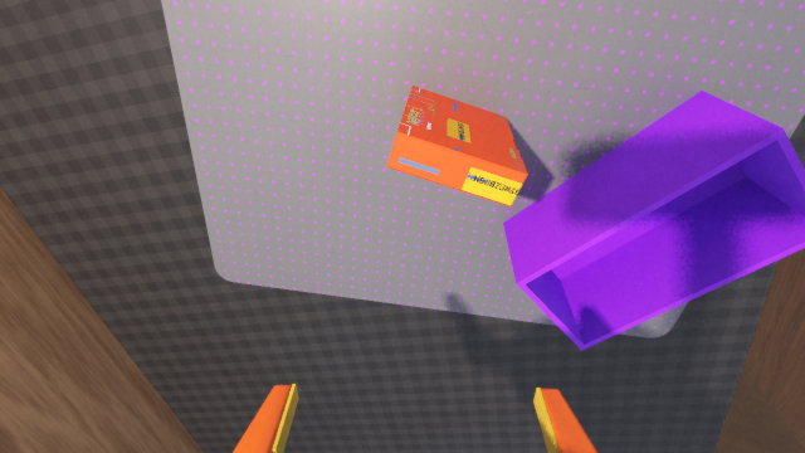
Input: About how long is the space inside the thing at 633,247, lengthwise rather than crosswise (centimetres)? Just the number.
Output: 11.6
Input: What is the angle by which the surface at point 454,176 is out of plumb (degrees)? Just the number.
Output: 90
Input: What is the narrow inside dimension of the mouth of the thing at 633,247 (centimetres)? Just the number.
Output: 5.5
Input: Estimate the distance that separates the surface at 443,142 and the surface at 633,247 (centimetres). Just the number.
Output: 15.9
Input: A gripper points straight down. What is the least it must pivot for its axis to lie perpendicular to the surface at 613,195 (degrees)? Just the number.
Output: 90
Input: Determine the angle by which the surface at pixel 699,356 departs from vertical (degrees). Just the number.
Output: 90
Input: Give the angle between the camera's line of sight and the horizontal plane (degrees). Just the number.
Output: 58
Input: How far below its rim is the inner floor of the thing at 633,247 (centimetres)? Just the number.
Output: 5.7
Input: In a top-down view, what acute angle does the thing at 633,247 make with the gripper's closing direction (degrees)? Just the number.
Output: 43
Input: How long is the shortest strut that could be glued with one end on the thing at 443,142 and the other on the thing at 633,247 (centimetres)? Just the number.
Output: 4.7
